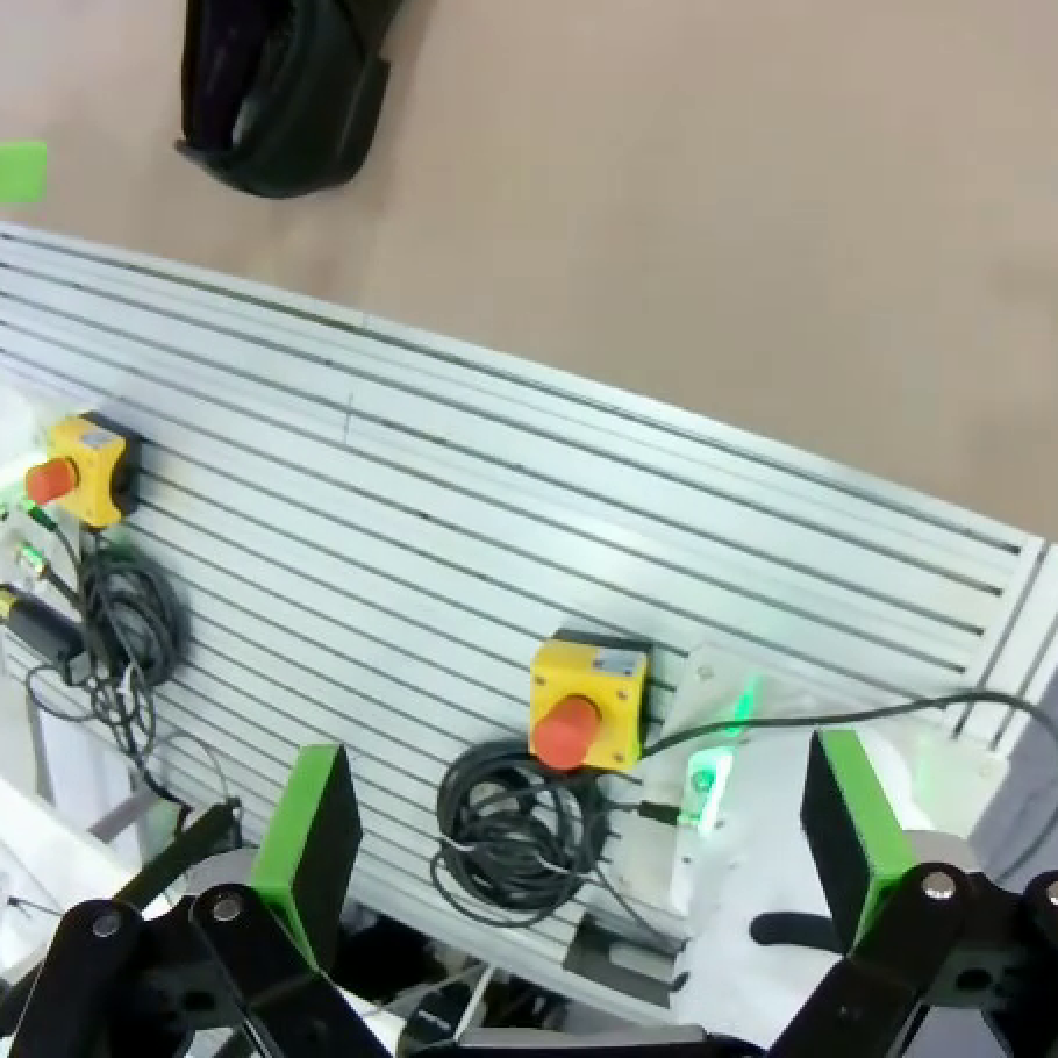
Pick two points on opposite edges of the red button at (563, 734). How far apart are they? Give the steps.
Physical span ~ 4.9 cm
Edges: (548, 765), (582, 699)
Span in the image = sqrt((582 - 548)**2 + (765 - 699)**2) = 74 px
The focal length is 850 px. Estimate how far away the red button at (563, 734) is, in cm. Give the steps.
Distance = focal length * physical span / span in the image = 850 * 4.9 / 74 = 56.3 cm
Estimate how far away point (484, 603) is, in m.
0.625
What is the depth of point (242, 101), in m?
0.349
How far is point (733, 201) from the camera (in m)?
0.352
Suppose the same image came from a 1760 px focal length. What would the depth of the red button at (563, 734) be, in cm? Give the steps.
Distance = focal length * physical span / span in the image = 1760 * 4.9 / 74 = 116.5 cm
